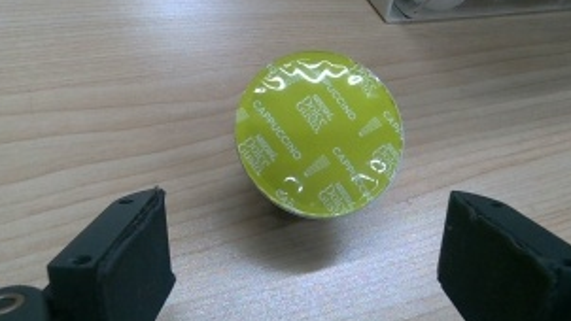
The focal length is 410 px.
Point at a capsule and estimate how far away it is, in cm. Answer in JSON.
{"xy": [318, 135], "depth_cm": 12.3}
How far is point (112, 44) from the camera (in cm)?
18.1
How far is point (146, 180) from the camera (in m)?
0.15
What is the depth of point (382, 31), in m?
0.22
